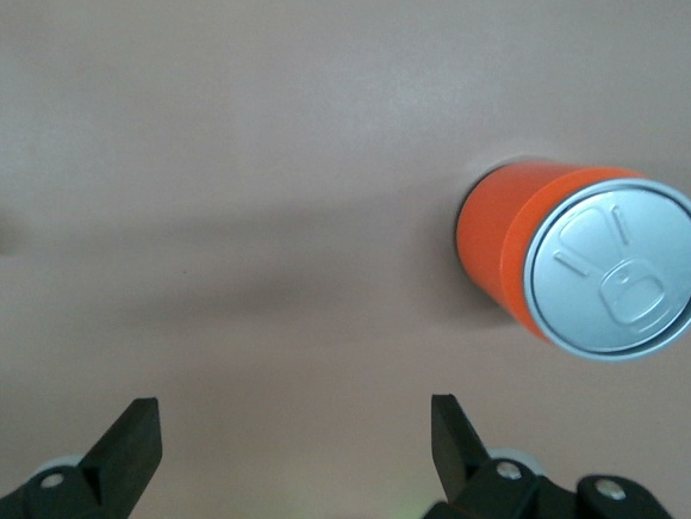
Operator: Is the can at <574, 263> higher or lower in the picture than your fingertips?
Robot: Higher.
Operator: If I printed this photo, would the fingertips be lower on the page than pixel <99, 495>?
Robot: No.
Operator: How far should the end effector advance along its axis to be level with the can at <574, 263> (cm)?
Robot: 23.4 cm.
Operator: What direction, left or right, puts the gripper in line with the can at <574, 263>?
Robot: Right.
